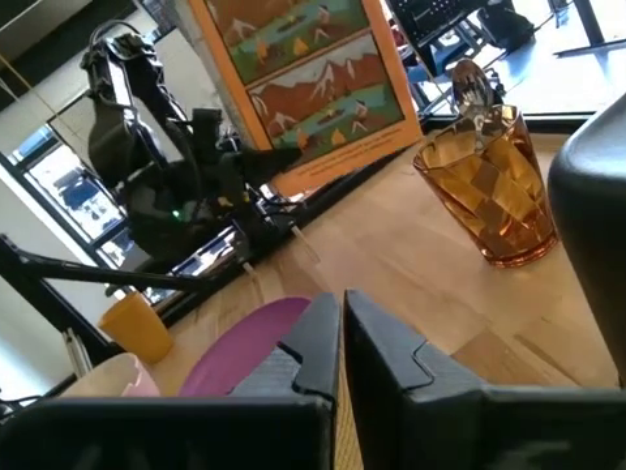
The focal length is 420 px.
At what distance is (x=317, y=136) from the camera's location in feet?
1.74

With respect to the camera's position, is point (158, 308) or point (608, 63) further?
point (608, 63)

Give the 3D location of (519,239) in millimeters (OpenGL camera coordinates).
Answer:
(166, -4, -343)

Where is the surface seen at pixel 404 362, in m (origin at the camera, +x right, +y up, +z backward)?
(0.015, -0.020, -0.067)

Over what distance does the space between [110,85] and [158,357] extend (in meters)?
0.41

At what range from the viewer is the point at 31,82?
3.14 metres

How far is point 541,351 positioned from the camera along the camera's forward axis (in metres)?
0.28

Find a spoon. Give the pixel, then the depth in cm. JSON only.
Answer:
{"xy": [467, 86], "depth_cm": 35.1}

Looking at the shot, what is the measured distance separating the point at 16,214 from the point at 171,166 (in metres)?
3.39

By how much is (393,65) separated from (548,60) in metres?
3.35

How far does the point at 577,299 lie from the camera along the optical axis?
0.29 m

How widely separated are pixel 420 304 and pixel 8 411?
803 millimetres

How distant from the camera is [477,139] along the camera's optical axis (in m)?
0.37

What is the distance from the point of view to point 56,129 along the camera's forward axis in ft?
10.16

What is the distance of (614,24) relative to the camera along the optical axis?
294.1 cm

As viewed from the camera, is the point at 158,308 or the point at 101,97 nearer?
the point at 101,97

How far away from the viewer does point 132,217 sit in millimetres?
457

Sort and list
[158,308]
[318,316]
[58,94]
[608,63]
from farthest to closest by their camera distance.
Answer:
[58,94]
[608,63]
[158,308]
[318,316]
